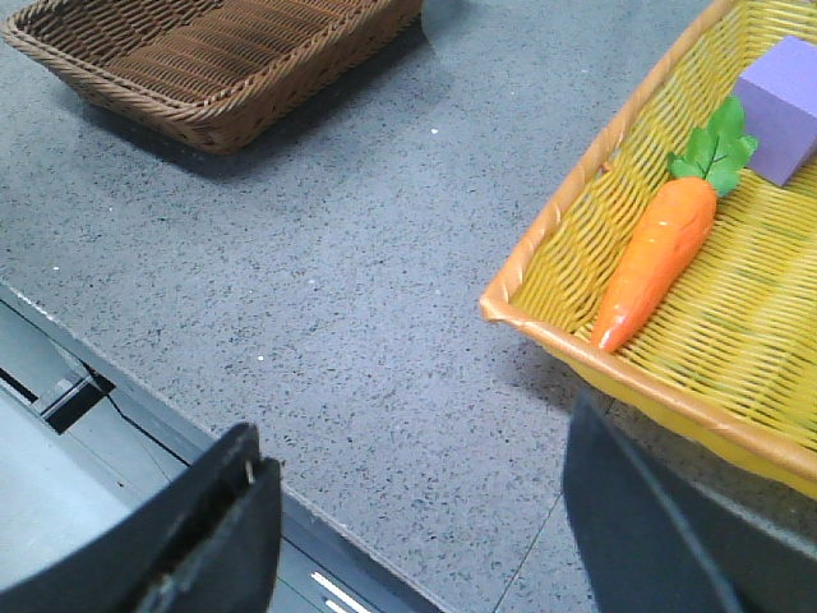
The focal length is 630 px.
### Which of the carrot or the purple block @ column 780, row 90 would come nearer the other if slid leftward in the camera's view?
the purple block

### Would a left-to-right scan of this photo reach the carrot before the purple block @ column 780, row 90?
yes

